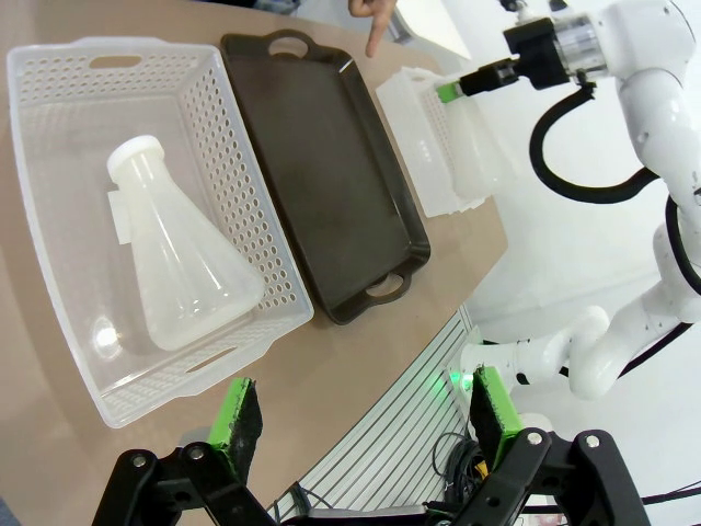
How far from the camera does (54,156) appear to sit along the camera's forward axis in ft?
0.879

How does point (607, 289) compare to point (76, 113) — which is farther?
point (607, 289)

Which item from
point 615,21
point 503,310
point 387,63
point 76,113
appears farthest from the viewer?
point 503,310

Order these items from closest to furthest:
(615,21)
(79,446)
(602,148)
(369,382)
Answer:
(79,446) → (615,21) → (369,382) → (602,148)

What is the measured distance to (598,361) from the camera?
713 mm

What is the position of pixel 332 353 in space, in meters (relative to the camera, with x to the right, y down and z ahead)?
(-0.022, 0.104, 0.477)

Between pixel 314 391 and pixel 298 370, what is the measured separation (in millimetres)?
34

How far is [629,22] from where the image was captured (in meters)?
0.301

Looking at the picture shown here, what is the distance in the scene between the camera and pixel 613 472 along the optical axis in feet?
0.253

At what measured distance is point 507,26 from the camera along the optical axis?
1.279m

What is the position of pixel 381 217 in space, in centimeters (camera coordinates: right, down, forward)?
(4.9, -7.9, 61.2)

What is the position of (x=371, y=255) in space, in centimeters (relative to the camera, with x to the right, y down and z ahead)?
(3.1, -1.8, 57.2)

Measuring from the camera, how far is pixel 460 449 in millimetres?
926

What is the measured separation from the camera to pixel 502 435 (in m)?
0.101

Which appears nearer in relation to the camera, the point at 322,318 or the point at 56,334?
the point at 56,334

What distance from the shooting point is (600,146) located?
3.987 ft

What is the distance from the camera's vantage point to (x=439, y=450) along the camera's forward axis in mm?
872

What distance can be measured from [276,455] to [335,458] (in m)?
0.287

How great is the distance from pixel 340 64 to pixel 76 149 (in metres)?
0.464

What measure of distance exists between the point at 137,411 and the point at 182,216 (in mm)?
153

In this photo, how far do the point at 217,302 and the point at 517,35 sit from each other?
440 millimetres

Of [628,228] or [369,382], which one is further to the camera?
[628,228]

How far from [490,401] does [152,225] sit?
0.265 m
